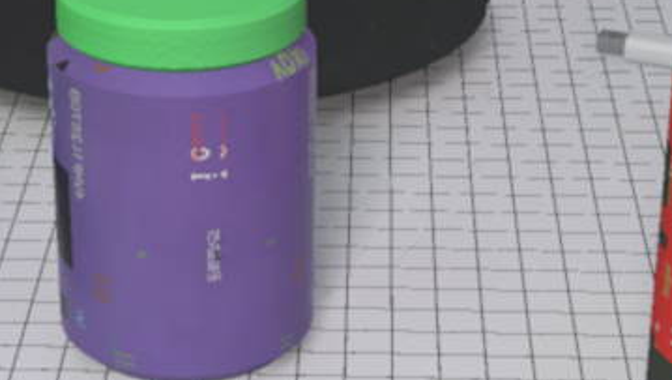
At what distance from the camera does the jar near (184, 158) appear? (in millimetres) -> Depth: 606 millimetres.
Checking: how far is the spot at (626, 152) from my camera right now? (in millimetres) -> Its depth is about 794 millimetres.
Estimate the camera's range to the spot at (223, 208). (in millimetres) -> Its depth is about 615 millimetres.
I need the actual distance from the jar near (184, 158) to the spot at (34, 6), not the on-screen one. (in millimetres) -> Around 317 millimetres, point to point.
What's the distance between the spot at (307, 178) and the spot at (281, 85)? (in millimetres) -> Best guess: 37 millimetres.
